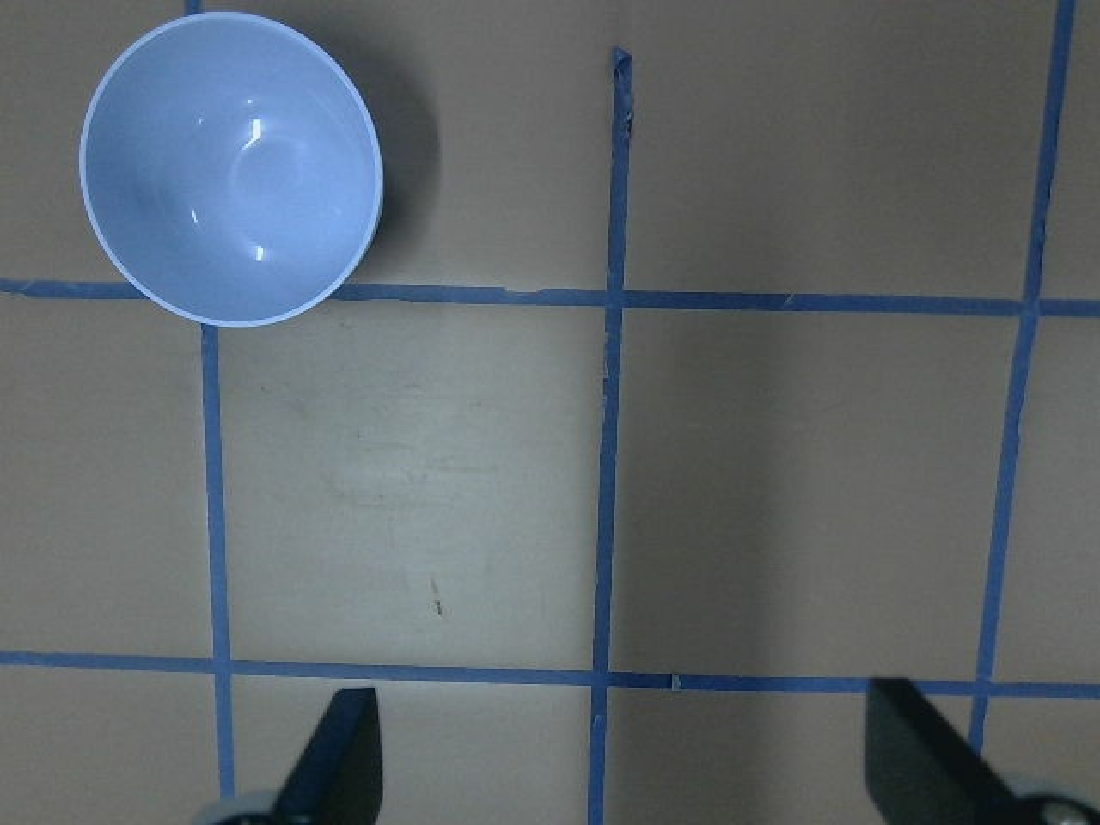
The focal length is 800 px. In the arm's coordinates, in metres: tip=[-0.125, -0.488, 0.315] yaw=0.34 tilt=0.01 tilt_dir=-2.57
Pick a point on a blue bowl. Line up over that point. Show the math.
Blue bowl: pixel (231, 158)
Going straight down, the gripper lands at: (586, 447)
Offset right in the image ≈ -0.197 m
Offset up in the image ≈ 0.172 m
Image right, in the arm's axes = (cos(yaw), sin(yaw)) = (cos(0.34), sin(0.34)) = (0.943, 0.333)
Image up, in the arm's axes = (-sin(yaw), cos(yaw)) = (-0.333, 0.943)
Move = offset right * image right + offset up * image up = -0.197 * (0.943, 0.333) + 0.172 * (-0.333, 0.943) = (-0.243, 0.097) m
New position = tip + move = (-0.125, -0.488) + (-0.243, 0.097) = (-0.368, -0.391) m
Length of the move = sqrt((-0.243)^2 + 0.097^2) = 0.262 m
Lined up to begin with (within 0.02 m)? 0.262 >= 0.02, so no
